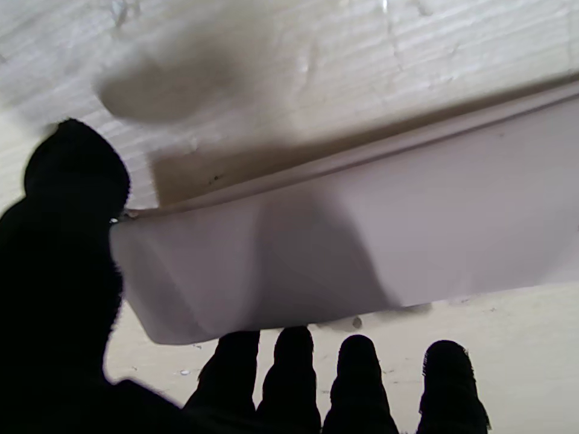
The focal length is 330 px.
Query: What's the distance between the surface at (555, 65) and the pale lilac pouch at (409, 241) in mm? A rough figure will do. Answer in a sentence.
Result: A straight line from the surface at (555, 65) to the pale lilac pouch at (409, 241) would be 60mm long.
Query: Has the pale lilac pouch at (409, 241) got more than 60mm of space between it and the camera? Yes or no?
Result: yes
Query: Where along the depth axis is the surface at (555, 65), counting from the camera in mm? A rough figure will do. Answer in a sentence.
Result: The surface at (555, 65) has a depth from the camera of 81mm.
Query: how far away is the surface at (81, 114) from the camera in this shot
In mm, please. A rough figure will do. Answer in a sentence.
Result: From the look of it, the surface at (81, 114) is 100mm from the camera.
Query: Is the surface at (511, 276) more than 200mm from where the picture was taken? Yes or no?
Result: no
